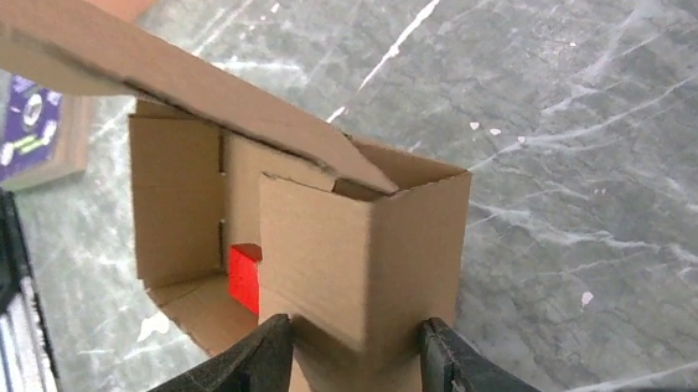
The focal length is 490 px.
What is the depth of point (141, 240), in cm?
26.3
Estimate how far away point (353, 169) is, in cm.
11.8
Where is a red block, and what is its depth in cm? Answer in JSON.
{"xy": [246, 256], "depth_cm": 25.3}
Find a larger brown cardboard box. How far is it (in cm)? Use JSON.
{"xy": [356, 220], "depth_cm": 12.0}
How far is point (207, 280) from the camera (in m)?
0.286
